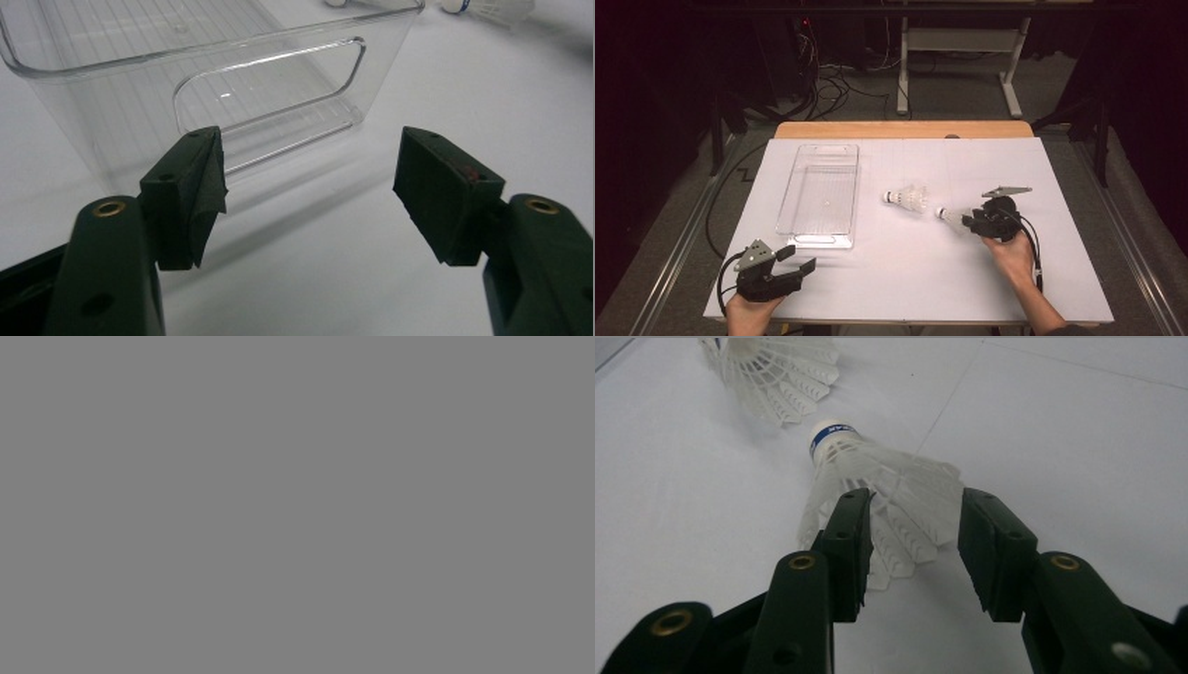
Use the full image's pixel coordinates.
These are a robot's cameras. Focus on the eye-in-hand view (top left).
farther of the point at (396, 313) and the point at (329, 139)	point at (329, 139)
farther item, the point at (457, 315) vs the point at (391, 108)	point at (391, 108)
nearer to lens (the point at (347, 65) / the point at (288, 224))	point at (288, 224)
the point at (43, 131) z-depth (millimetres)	156
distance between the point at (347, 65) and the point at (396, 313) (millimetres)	177
